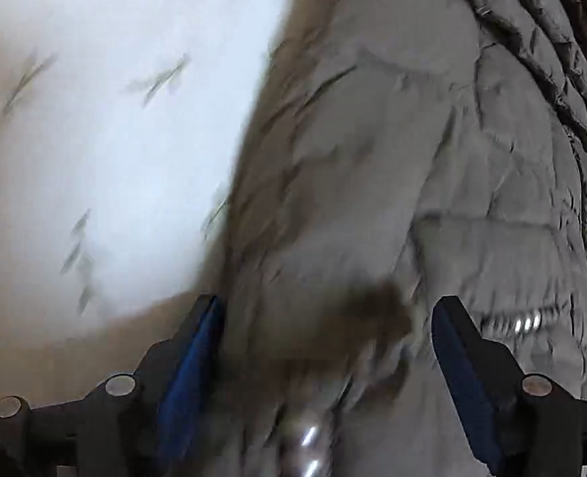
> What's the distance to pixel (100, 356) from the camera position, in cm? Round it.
10 centimeters.
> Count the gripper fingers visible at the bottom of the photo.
two
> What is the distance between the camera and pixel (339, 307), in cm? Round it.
12 centimeters.
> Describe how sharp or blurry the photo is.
blurry, especially on the left
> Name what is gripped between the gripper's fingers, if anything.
nothing clearly gripped
